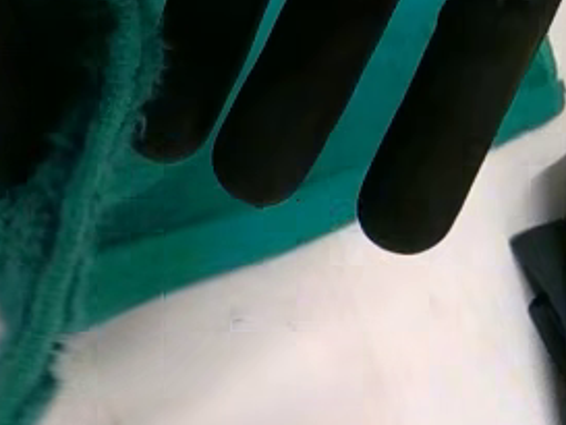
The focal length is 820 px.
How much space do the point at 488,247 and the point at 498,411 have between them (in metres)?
0.07

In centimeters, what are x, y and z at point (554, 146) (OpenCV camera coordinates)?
(12.4, -3.1, 40.2)

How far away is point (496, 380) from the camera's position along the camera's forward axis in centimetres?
34.7

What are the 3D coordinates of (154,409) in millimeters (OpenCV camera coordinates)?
(-39, 60, 245)

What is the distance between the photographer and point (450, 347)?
333 millimetres

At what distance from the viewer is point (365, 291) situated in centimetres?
30.9

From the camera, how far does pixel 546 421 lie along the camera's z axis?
0.36 metres

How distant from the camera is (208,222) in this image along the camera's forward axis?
268 millimetres

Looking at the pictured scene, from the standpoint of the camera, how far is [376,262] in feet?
1.03

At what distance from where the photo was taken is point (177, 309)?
10.08 inches

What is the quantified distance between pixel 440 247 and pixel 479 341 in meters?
0.04

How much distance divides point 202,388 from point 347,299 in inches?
2.79

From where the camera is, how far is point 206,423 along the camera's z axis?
0.838 feet

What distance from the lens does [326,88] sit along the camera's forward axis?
130 mm

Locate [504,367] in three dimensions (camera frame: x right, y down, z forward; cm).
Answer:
(8.9, 6.4, 35.1)
